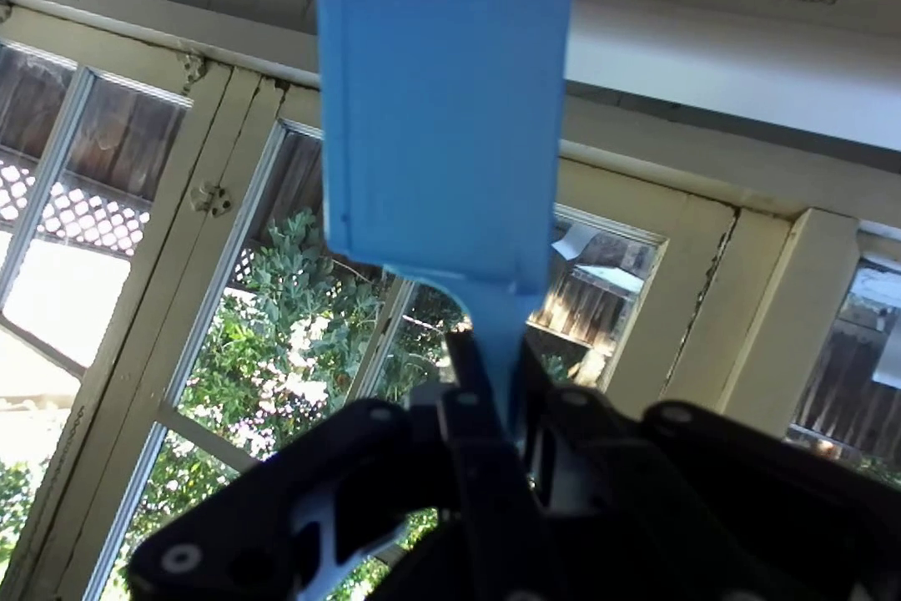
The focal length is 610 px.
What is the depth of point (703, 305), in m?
0.581
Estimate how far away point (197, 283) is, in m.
0.818
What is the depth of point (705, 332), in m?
0.577
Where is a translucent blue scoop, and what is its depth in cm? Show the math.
Pixel: (443, 68)
Opposite edges: (326, 213), (552, 213)
Size in the image = 552 - 326 = 226 px
Real size ~ 5.4 cm
Depth = focal length * real size / size in the image = 610 * 5.4 / 226 = 14.6 cm
